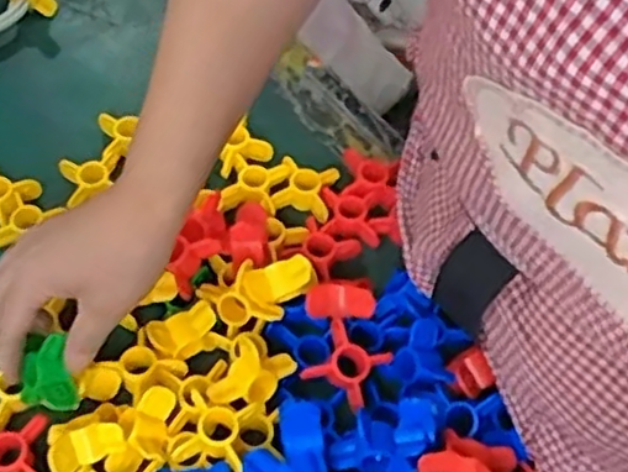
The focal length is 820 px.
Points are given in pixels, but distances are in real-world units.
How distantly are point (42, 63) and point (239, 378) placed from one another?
328 mm

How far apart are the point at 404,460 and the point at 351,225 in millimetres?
170

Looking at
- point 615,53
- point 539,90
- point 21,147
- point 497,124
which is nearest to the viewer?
point 615,53

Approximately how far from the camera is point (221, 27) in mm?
392

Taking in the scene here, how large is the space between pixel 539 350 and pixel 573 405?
28 millimetres

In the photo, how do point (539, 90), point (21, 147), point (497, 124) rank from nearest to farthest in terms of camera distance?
point (539, 90) < point (497, 124) < point (21, 147)

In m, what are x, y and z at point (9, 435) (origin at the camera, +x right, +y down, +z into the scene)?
(-0.173, 0.113, 0.459)

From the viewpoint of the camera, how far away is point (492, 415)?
1.587 ft

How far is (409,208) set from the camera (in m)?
0.47

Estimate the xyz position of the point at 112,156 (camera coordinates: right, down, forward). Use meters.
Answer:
(-0.143, -0.057, 0.570)

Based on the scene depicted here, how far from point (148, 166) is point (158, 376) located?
141 mm

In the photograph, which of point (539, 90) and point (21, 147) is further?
point (21, 147)

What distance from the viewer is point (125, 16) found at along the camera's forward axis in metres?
0.68

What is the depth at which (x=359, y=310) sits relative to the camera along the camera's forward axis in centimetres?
51.3

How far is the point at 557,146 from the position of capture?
0.24 meters

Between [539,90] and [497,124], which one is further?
[497,124]

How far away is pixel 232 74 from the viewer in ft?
1.32

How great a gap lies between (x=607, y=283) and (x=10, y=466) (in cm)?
33.2

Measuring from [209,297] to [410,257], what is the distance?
0.408 feet

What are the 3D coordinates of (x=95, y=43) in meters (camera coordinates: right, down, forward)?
(-0.180, -0.158, 0.658)

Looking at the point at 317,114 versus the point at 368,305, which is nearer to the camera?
the point at 368,305

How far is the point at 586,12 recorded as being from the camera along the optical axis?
0.632ft

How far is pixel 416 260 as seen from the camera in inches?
18.15
